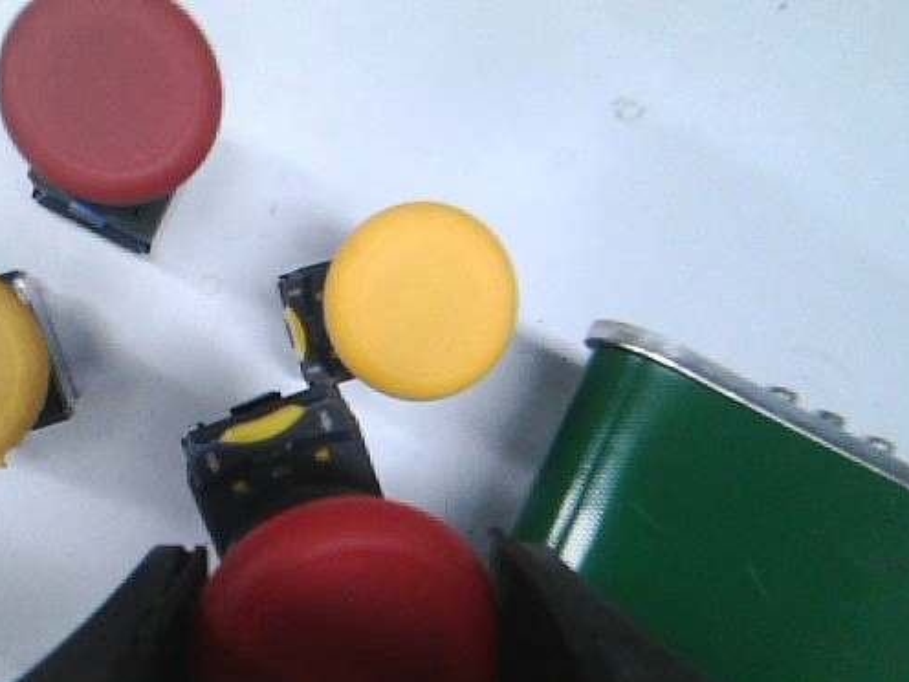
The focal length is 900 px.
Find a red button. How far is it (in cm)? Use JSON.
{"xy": [110, 87], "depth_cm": 15.8}
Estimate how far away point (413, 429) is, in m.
0.253
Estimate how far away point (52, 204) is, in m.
0.210
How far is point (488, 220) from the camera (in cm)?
25.3
